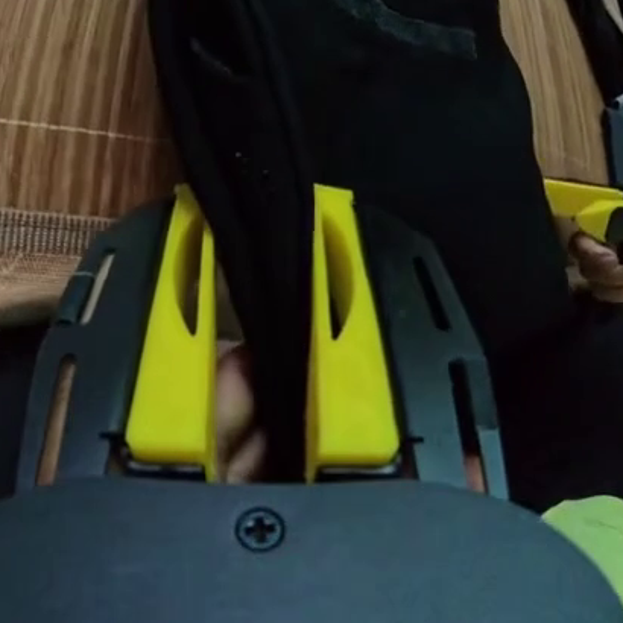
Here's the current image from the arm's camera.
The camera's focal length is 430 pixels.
Operator: Tell me how far it is between the surface at (41,292) and the surface at (8,40). I need it in centimeters. Number only.
Robot: 14.9
Operator: Say which is more distant from the camera: the surface at (41,292) or the surface at (547,26).
Robot: surface at (547,26)
Operator: In three-dimensional space, how far apart are the surface at (28,143) and the surface at (570,56) in centimeters? Number only.
Robot: 83.5
Operator: Is the surface at (28,143) less than 40 cm from the camera? Yes or no?
Robot: Yes.
